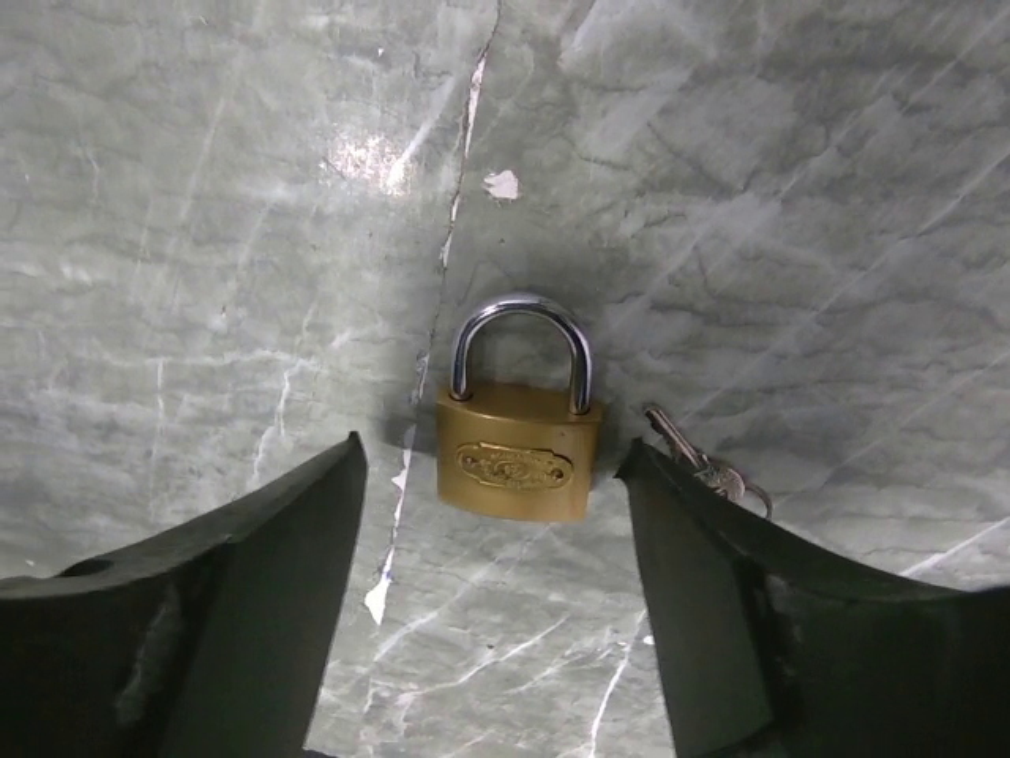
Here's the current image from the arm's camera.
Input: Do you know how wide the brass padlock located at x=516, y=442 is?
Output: Around 0.037 m
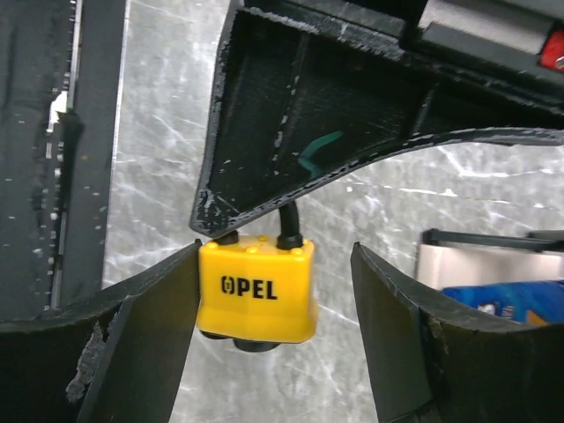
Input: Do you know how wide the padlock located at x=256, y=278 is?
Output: Around 0.043 m
